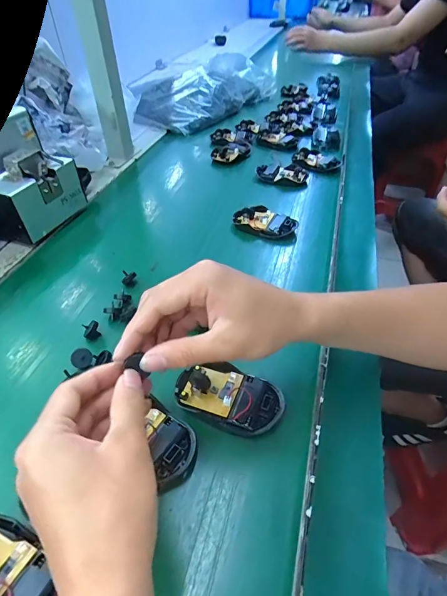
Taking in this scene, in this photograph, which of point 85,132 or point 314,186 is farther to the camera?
point 85,132

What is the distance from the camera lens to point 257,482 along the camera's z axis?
10.97 inches

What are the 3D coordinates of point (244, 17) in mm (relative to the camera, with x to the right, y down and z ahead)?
(136, -1822, 2319)

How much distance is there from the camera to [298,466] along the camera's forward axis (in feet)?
0.955

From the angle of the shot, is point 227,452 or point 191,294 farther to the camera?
point 227,452

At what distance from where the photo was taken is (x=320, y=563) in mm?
241

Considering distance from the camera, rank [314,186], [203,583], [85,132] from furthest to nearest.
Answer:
[85,132], [314,186], [203,583]

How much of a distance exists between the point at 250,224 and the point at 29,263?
0.326 meters

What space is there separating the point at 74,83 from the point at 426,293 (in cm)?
81.5

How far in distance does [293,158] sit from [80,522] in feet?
2.248

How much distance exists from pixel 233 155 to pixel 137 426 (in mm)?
626

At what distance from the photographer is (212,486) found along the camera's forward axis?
0.277m

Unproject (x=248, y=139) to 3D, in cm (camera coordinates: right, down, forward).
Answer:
(5.5, -34.3, 77.6)

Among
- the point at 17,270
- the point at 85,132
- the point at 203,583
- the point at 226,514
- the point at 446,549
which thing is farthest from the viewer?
the point at 446,549

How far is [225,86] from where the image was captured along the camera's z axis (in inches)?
35.14

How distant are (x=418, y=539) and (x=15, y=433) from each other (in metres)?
0.980

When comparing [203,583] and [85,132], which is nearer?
[203,583]

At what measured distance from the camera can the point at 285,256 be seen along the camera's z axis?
482 millimetres

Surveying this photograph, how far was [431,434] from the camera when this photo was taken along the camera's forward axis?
2.660 ft

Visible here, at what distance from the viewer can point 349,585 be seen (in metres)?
0.231

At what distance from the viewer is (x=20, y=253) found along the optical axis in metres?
0.498

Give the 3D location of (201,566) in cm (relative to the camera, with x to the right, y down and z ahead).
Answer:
(-1.5, 18.0, 23.9)

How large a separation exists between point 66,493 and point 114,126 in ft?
2.183
